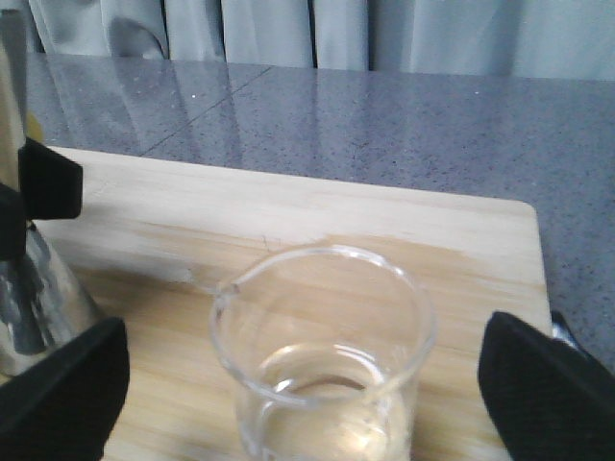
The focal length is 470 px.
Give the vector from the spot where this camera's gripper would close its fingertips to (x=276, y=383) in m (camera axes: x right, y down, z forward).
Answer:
(-0.012, 0.021, 0.034)

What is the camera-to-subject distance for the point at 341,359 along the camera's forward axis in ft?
0.512

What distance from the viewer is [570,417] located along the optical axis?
0.084m

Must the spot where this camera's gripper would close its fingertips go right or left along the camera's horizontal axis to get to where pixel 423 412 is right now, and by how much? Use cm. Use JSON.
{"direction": "right", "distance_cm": 3.4}

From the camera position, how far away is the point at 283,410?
0.105 metres

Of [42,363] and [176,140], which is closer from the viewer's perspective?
[42,363]

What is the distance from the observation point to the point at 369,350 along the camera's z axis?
15.8 centimetres

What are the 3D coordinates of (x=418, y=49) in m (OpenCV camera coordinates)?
(0.119, -0.190, 0.527)

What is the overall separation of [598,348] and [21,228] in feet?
0.697

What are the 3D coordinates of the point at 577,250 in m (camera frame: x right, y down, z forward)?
(0.139, 0.016, 0.248)

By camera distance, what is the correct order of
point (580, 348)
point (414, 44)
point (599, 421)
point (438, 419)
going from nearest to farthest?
point (599, 421) < point (438, 419) < point (580, 348) < point (414, 44)

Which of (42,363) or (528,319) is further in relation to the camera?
(528,319)

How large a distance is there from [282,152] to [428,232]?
0.168 metres

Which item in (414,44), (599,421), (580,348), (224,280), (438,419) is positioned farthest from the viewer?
(414,44)

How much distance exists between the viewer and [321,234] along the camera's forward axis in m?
0.236

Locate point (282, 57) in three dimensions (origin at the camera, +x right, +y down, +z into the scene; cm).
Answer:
(-3.6, -20.2, 58.3)

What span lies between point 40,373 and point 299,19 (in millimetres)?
541

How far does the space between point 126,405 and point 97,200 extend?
152mm

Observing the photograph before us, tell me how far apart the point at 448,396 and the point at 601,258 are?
14.0 centimetres

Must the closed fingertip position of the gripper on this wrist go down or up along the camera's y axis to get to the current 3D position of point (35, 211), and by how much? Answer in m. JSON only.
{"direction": "up", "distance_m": 0.035}

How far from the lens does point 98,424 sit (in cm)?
9.9

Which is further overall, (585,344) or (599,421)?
(585,344)

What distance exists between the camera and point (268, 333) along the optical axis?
0.144 meters

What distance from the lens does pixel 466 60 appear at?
52.2cm

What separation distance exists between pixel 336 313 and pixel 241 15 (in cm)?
50.9

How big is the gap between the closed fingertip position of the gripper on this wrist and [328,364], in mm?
42

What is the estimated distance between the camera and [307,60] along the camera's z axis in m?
0.580
